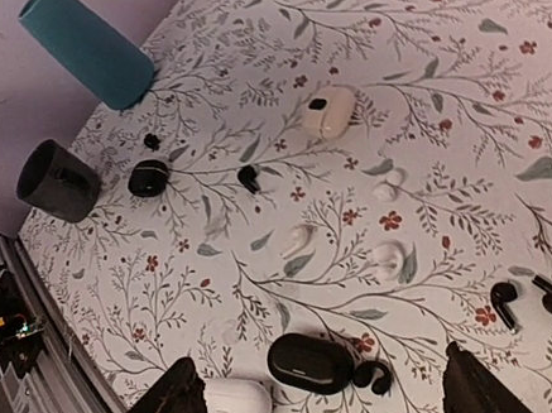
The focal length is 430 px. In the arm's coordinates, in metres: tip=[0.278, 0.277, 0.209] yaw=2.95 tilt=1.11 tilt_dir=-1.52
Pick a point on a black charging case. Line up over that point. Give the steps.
Black charging case: pixel (311, 364)
Where the gripper would land: (456, 394)
Error right in the image ≈ -0.092 m
Error up in the image ≈ 0.029 m
Image right, in the arm's axes = (cos(yaw), sin(yaw)) = (cos(2.95), sin(2.95)) = (-0.982, 0.190)
Image up, in the arm's axes = (-sin(yaw), cos(yaw)) = (-0.190, -0.982)
Move = error right × image right + error up × image up = -0.092 × (-0.982, 0.190) + 0.029 × (-0.190, -0.982) = (0.085, -0.046) m
Target = tip + move = (0.278, 0.277) + (0.085, -0.046) = (0.363, 0.231) m
Distance to move = √(0.085² + (-0.046)²) = 0.097 m
Lined up before moving (within 0.02 m)? 0.097 ≥ 0.02, so no
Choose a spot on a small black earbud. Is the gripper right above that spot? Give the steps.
Small black earbud: pixel (364, 373)
Where the gripper would land: (456, 394)
Error right in the image ≈ -0.059 m
Error up in the image ≈ 0.022 m
Image right, in the arm's axes = (cos(yaw), sin(yaw)) = (cos(2.95), sin(2.95)) = (-0.982, 0.190)
Image up, in the arm's axes = (-sin(yaw), cos(yaw)) = (-0.190, -0.982)
Move = error right × image right + error up × image up = -0.059 × (-0.982, 0.190) + 0.022 × (-0.190, -0.982) = (0.054, -0.033) m
Target = tip + move = (0.278, 0.277) + (0.054, -0.033) = (0.332, 0.244) m
Distance to move = √(0.054² + (-0.033)²) = 0.063 m
Lined up (within 0.02 m)? 0.063 ≥ 0.02, so no
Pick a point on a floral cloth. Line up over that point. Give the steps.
Floral cloth: pixel (462, 23)
Where the gripper would land: (456, 394)
Error right in the image ≈ 0.069 m
Error up in the image ≈ 0.324 m
Image right, in the arm's axes = (cos(yaw), sin(yaw)) = (cos(2.95), sin(2.95)) = (-0.982, 0.190)
Image up, in the arm's axes = (-sin(yaw), cos(yaw)) = (-0.190, -0.982)
Move = error right × image right + error up × image up = 0.069 × (-0.982, 0.190) + 0.324 × (-0.190, -0.982) = (-0.129, -0.305) m
Target = tip + move = (0.278, 0.277) + (-0.129, -0.305) = (0.149, -0.028) m
Distance to move = √((-0.129)² + (-0.305)²) = 0.331 m
Lined up before moving (within 0.02 m)? 0.331 ≥ 0.02, so no
